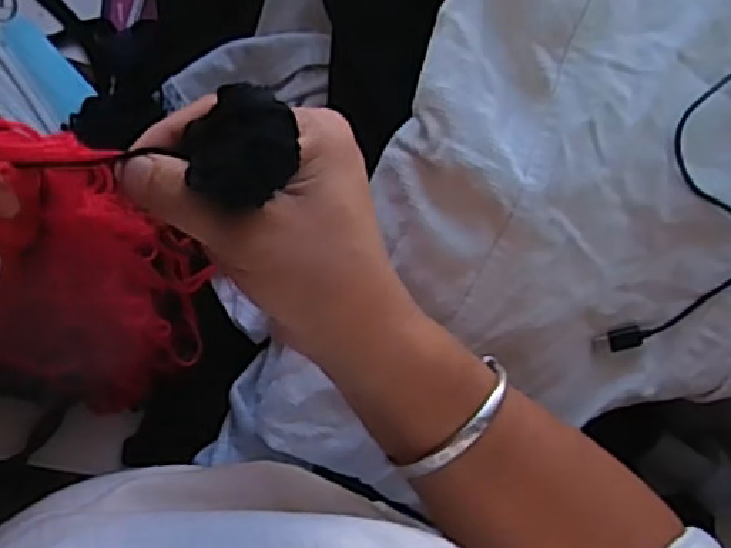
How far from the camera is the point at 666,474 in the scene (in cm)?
49.8

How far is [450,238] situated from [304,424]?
4.96 inches

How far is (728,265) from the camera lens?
1.365ft

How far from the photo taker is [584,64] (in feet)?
1.278

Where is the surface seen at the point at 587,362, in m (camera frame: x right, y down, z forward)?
(0.113, 0.048, 0.427)

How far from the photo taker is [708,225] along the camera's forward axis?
0.413 meters

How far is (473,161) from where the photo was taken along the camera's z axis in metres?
0.379

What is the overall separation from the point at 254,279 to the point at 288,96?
0.219 metres

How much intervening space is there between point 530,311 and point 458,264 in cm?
4.2

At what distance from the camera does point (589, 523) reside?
13.20 inches

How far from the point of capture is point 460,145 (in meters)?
0.380

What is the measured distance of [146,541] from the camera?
285 millimetres

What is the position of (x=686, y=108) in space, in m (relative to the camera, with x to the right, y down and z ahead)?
(0.144, -0.072, 0.396)

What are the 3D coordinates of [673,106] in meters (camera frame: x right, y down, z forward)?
(0.138, -0.074, 0.395)

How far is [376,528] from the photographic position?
0.283 meters
